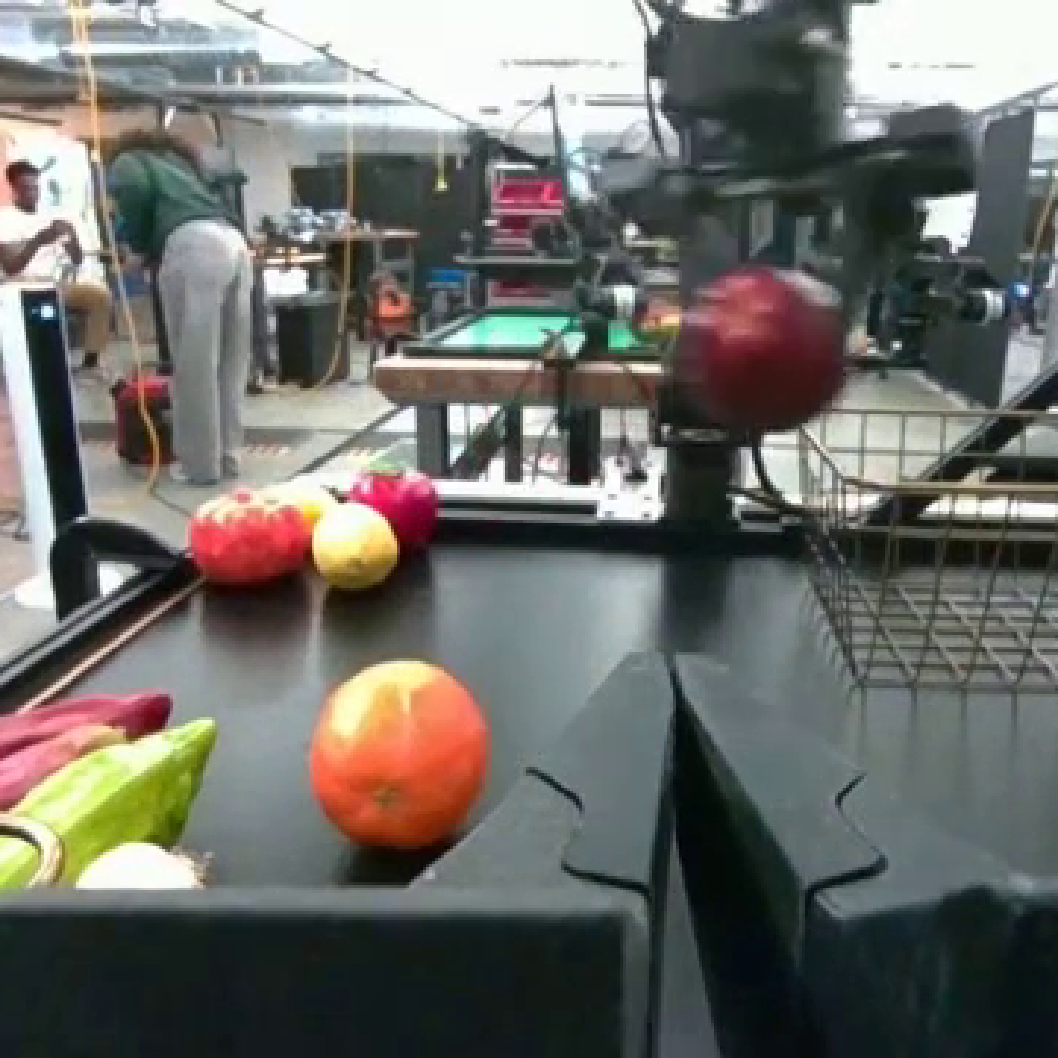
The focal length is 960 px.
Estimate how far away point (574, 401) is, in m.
1.863
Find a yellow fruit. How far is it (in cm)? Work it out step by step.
Pixel: (354, 542)
Endpoints: (323, 517), (383, 577)
Size in pixels = √((383 − 323)² + (577 − 517)²) = 85 px
Actual size ≈ 6.0 cm
Depth = focal length × actual size ÷ size in pixels = 960 × 6.0 ÷ 85 = 67.8 cm
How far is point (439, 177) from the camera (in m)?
5.033
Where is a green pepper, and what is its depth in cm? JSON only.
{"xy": [110, 803], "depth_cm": 34.6}
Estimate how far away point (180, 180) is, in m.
4.039
